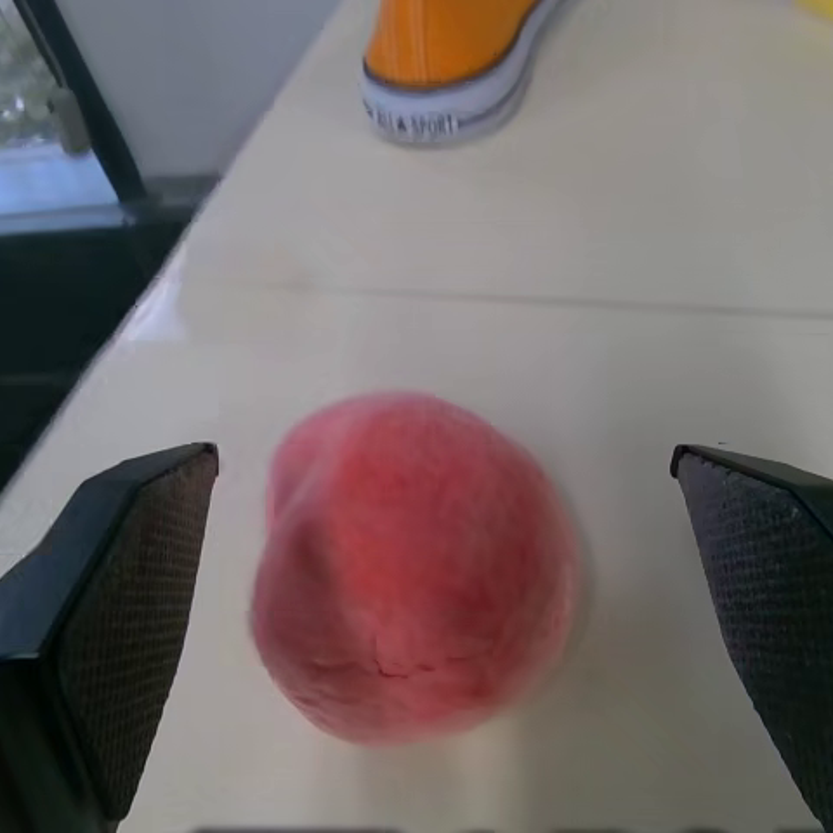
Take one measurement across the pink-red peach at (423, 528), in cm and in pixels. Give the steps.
Actual span: about 6.3 cm
Endpoints: (394, 741), (442, 399)
Span in the image = sqrt((442 - 394)^2 + (741 - 399)^2) = 345 px
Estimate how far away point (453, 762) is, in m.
0.137
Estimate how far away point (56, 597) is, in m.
0.062
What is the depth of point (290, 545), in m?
0.125
